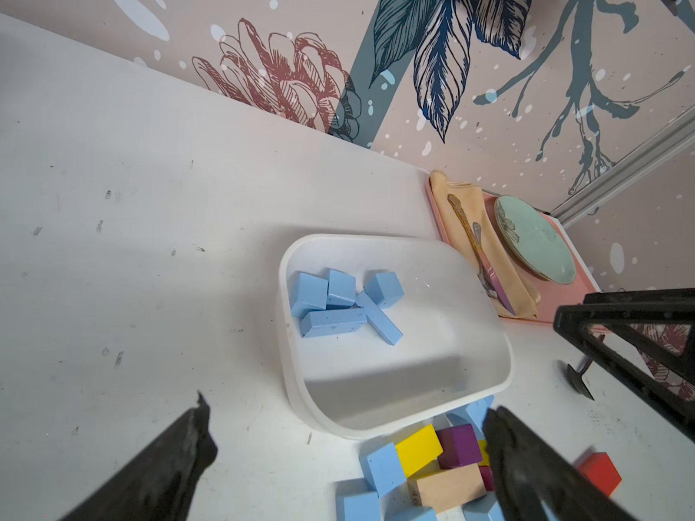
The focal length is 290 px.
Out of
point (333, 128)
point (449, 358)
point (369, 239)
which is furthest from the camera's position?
point (333, 128)

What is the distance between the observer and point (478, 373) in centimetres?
33.6

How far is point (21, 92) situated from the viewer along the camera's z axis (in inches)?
11.40

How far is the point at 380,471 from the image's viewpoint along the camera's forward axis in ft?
0.803

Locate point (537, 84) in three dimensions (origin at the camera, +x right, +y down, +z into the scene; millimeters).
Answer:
(333, -290, 509)

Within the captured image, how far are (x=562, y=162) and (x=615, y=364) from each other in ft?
2.139

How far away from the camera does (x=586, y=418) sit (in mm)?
413

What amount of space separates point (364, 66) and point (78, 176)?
39.2 centimetres

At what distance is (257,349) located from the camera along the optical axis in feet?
0.870

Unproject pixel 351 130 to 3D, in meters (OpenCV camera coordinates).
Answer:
(0.006, -0.220, 0.524)

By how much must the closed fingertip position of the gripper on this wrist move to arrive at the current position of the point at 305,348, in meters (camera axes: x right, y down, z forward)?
(-0.040, 0.030, 0.186)

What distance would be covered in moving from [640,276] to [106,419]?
904 mm

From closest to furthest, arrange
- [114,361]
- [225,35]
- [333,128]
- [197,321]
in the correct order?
[114,361] → [197,321] → [225,35] → [333,128]

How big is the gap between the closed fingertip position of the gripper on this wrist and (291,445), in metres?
0.175

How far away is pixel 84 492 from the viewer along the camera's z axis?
7.04 inches

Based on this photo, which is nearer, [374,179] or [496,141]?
[374,179]

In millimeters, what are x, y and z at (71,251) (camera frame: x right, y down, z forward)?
(-229, -7, 239)

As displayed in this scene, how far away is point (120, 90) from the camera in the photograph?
34.6cm

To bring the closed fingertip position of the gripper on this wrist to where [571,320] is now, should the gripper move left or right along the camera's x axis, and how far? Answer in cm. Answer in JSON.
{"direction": "right", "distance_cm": 13.3}

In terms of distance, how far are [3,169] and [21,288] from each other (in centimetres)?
11.4

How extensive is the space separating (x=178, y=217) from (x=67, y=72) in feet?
0.719

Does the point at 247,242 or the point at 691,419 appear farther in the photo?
the point at 247,242

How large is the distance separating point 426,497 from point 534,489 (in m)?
0.221

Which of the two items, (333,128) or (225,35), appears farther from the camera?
(333,128)

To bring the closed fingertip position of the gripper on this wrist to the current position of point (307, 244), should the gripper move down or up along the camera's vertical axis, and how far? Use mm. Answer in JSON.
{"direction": "up", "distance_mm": 63}

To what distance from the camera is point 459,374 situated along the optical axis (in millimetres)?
348

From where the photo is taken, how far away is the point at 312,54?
42.5cm
